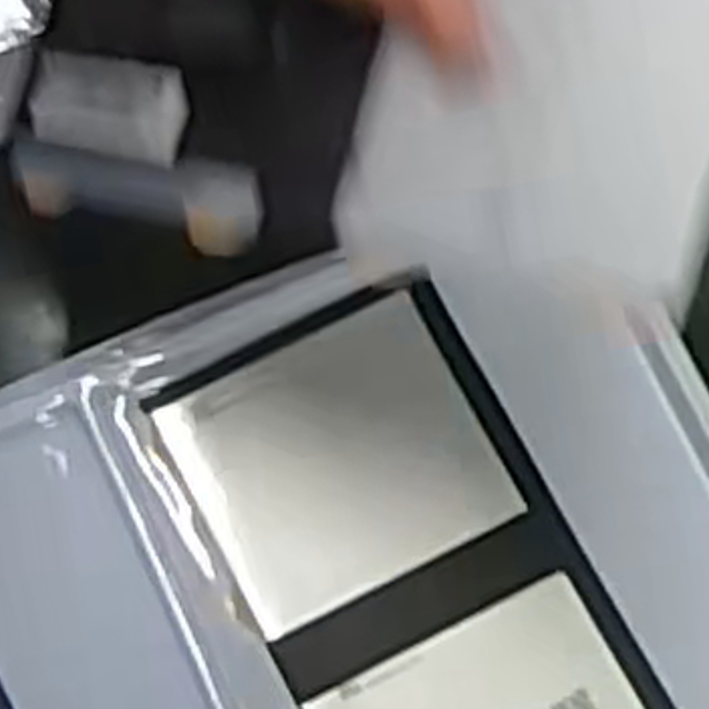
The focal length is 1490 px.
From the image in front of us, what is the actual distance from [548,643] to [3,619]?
5.96 inches

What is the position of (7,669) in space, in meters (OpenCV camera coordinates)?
(-0.096, 0.087, 0.398)

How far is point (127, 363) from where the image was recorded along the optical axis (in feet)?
1.375

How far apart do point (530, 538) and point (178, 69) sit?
16.6cm

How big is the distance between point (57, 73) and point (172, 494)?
12.3 centimetres

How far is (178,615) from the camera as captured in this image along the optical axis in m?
0.405

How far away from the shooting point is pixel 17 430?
408 mm

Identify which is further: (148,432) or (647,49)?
(148,432)

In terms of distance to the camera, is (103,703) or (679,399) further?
(679,399)

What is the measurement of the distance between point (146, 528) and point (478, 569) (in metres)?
0.093

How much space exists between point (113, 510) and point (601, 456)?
0.140 metres

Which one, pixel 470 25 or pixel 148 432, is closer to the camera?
pixel 470 25

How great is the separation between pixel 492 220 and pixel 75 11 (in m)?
0.119

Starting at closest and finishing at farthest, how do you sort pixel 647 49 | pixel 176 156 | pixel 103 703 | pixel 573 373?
pixel 647 49, pixel 176 156, pixel 103 703, pixel 573 373

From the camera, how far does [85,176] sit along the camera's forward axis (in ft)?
1.136

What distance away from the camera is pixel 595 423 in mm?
437

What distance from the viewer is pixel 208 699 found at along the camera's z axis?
15.72 inches

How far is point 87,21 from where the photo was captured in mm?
350

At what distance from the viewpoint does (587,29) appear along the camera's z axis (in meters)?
0.298

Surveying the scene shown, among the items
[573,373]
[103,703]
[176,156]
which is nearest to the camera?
[176,156]

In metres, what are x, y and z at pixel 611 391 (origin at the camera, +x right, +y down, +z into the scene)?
(0.074, 0.011, 0.439)

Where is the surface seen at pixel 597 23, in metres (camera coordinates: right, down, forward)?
(0.046, -0.063, 0.297)

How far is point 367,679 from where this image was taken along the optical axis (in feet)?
1.330
